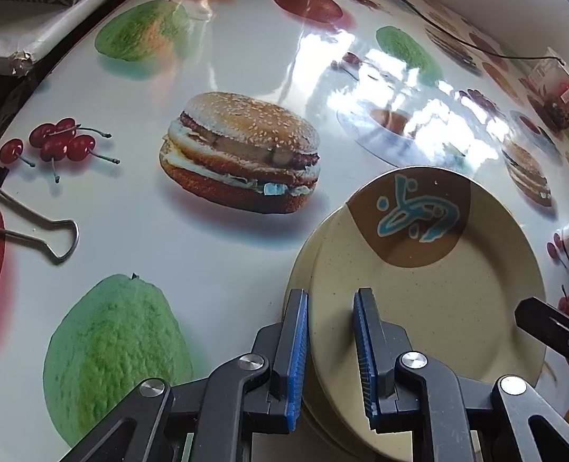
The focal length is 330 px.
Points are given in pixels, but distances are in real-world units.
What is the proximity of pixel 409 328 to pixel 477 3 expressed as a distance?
66.5 cm

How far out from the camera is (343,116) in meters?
0.22

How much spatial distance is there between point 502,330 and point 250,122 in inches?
7.60

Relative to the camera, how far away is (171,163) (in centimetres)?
16.9

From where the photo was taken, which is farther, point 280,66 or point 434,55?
point 434,55

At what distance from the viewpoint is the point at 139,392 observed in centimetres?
6.7

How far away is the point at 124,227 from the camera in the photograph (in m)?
0.15

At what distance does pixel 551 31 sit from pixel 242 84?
71.3 cm

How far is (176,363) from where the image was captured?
0.13 metres

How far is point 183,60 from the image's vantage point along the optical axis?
0.656 ft

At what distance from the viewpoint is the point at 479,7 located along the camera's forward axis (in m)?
0.45

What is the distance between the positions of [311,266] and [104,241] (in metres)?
0.10

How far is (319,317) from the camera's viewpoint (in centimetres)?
11.5

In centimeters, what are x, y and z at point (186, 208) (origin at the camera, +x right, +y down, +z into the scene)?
(-5.1, -1.1, 16.1)

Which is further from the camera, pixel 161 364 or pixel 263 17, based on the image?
pixel 263 17

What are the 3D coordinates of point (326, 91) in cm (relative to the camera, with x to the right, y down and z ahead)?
(3.0, -10.5, 22.7)

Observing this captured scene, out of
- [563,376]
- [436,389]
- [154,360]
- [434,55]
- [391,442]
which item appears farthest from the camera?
[434,55]

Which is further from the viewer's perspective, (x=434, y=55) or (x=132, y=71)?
(x=434, y=55)

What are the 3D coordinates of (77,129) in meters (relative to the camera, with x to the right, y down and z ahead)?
(-0.126, -0.058, 0.158)

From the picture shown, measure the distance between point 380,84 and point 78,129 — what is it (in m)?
0.24

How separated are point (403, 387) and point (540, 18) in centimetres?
76.8

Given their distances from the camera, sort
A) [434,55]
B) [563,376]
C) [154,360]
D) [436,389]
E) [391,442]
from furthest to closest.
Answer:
[434,55]
[563,376]
[154,360]
[391,442]
[436,389]

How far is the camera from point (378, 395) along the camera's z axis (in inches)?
2.72
